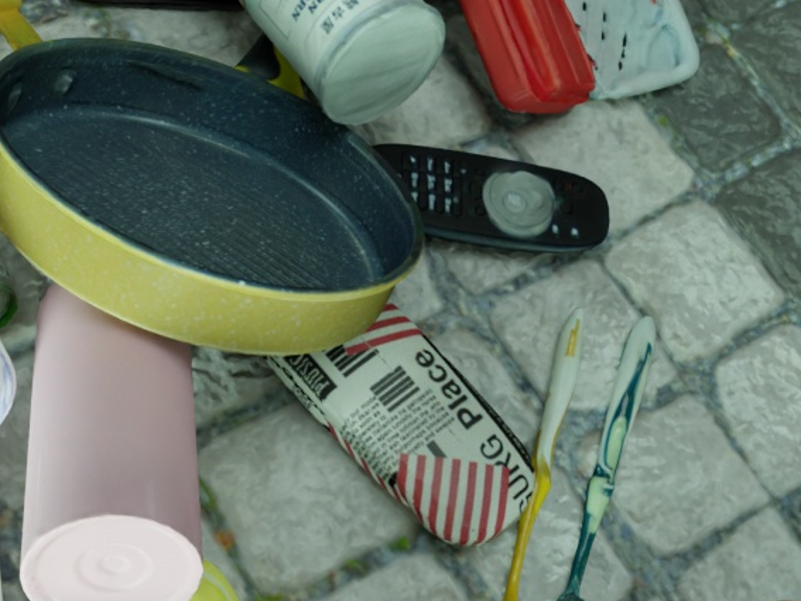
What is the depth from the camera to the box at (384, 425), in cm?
61.0
